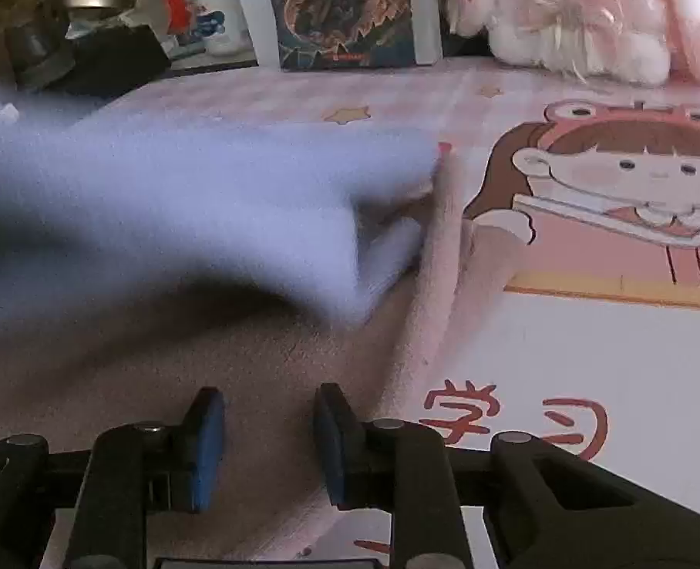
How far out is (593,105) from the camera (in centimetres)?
36.4

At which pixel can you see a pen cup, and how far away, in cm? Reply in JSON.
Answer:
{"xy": [218, 21], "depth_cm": 65.0}

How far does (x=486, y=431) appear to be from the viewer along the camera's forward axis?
6.75 inches

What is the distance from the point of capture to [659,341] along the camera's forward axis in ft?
0.609

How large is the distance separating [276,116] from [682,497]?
15.65 inches

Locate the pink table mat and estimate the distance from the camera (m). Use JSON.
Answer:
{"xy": [630, 368], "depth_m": 0.179}

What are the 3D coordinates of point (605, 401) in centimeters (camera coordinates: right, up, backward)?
(8.3, -3.7, -17.1)

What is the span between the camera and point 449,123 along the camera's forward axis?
372 mm

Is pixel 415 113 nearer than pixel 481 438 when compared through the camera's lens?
No

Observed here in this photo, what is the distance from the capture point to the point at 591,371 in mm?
183

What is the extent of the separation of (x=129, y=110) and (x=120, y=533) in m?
0.592

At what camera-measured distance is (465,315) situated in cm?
21.4

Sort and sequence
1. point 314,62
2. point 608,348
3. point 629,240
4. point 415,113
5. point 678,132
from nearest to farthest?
point 608,348
point 629,240
point 678,132
point 415,113
point 314,62

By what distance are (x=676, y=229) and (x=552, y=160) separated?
0.091 m

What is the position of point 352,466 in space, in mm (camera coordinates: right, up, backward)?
(1, -30, -92)

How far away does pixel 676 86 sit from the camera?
36.9 cm

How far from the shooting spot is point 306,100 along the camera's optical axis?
46.6 centimetres

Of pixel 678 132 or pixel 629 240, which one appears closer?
pixel 629 240

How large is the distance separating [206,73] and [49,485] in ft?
2.055
